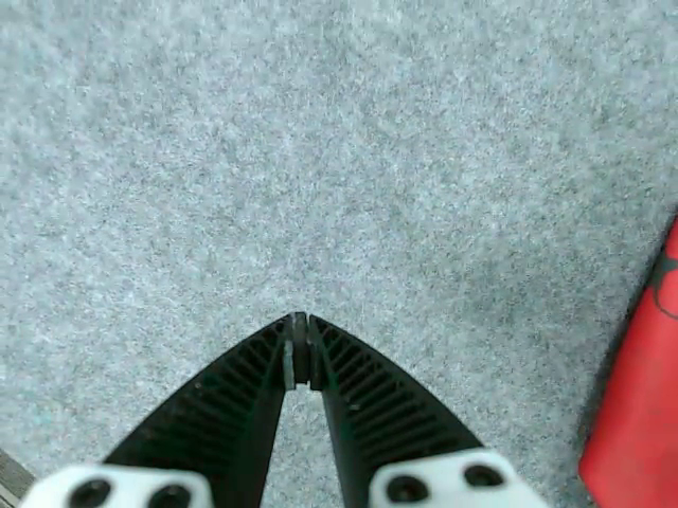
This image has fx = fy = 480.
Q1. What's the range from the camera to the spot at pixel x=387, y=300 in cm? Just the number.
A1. 22.7

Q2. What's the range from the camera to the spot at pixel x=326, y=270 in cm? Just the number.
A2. 22.5

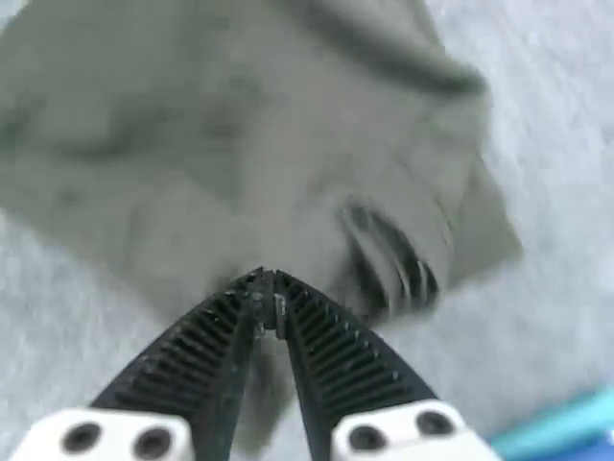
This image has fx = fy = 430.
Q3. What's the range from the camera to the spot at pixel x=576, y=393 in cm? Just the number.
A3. 23.5

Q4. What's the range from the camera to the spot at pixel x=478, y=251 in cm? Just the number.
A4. 19.9

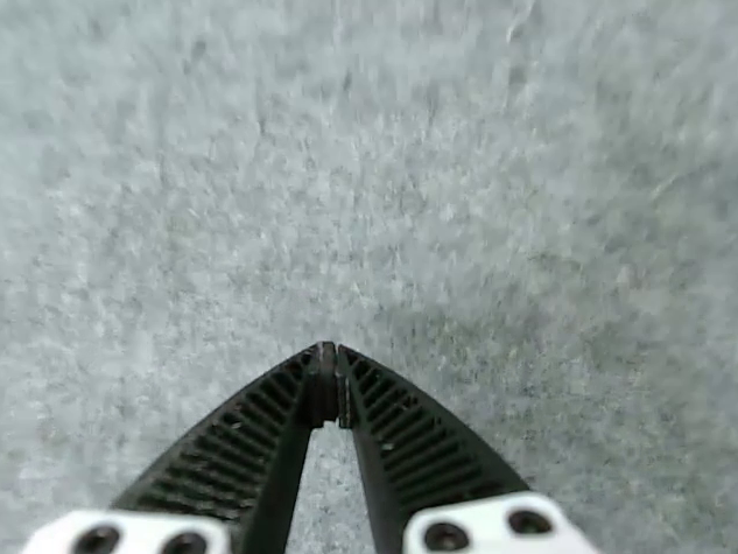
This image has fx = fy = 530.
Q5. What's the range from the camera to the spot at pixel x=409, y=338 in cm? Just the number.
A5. 15.9

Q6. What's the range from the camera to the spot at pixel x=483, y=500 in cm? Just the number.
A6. 7.9

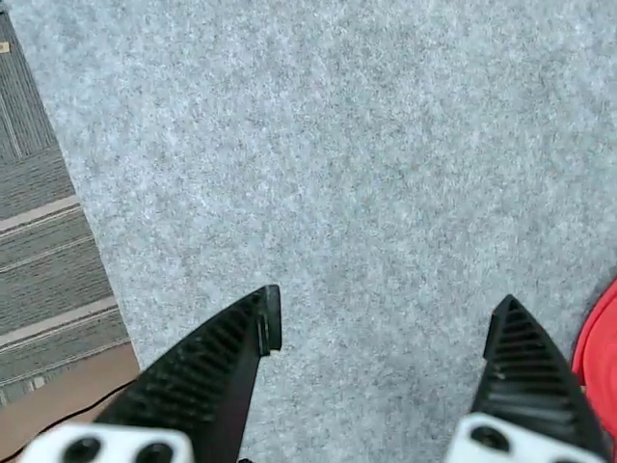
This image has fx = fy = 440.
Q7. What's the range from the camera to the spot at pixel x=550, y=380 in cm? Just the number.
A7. 8.8

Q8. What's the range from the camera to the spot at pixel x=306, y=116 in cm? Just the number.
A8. 23.9

